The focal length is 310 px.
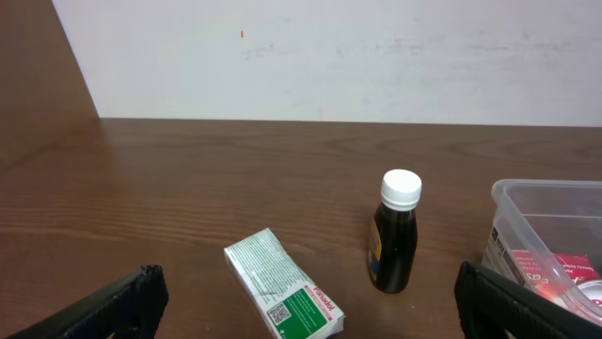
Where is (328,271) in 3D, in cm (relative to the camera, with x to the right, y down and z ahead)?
(2.5, 9.9, 30.0)

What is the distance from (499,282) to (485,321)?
0.010m

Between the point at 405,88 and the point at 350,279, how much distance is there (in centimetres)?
38.9

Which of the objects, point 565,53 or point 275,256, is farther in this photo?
point 565,53

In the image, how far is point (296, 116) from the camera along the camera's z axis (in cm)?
61.1

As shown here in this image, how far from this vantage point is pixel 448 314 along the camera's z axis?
0.257 m

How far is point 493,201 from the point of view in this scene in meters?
0.381

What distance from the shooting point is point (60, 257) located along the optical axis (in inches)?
12.84

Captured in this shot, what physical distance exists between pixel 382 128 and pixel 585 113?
13.95 inches

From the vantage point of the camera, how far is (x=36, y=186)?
447 mm

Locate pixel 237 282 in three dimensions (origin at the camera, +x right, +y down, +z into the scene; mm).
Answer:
(-63, 108, 291)

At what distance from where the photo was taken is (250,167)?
471 millimetres

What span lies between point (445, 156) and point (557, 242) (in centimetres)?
22.6

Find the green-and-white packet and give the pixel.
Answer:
(281, 297)

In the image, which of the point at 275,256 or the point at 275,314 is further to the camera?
the point at 275,256

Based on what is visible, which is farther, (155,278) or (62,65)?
(62,65)

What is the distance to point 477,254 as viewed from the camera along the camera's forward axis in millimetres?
310

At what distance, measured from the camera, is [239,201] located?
40.0 centimetres
